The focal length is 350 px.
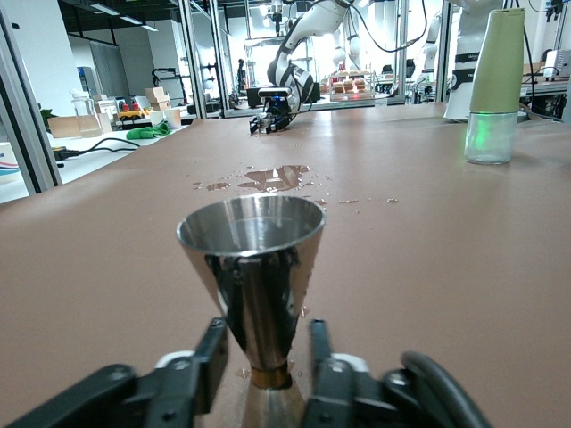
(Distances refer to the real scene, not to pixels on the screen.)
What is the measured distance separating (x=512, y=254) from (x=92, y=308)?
35.9 cm

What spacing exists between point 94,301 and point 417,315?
0.254 metres

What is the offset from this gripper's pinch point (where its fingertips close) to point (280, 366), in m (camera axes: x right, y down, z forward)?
(0.008, -0.008, -0.038)

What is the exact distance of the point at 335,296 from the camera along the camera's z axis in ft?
0.877

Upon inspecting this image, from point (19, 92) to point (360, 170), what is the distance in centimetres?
54.3

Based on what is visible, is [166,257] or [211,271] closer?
[211,271]

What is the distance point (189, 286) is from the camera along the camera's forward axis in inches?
11.64

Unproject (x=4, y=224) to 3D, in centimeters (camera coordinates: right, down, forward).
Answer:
(-39.3, 0.9, 47.6)

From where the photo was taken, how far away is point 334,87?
2474mm

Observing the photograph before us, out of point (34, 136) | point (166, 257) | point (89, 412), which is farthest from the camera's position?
point (34, 136)

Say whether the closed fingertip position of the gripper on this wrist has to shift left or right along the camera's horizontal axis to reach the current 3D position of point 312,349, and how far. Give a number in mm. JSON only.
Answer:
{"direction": "right", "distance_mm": 20}

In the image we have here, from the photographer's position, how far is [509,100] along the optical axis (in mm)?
539

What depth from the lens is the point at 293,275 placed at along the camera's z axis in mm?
103

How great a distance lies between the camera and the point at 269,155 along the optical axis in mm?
795

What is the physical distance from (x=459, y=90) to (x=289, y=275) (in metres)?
1.103

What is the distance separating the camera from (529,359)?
195 millimetres

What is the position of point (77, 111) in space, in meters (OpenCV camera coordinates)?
(-0.954, -0.484, 1.551)

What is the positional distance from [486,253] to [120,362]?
0.305m

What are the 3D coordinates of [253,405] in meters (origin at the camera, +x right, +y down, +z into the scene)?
(-0.014, 0.075, 0.138)

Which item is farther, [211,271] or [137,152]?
[137,152]

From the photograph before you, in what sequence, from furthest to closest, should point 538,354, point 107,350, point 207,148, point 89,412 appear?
point 207,148, point 107,350, point 538,354, point 89,412

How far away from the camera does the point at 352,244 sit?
34.7cm

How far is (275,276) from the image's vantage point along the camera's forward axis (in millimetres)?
100

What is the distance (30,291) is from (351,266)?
0.289 m

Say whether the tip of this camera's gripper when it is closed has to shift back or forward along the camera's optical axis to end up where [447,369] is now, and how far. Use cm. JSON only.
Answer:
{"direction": "forward", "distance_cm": 2.9}

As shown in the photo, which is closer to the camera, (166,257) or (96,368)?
(96,368)

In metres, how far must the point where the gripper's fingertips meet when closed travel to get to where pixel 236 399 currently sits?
0.045
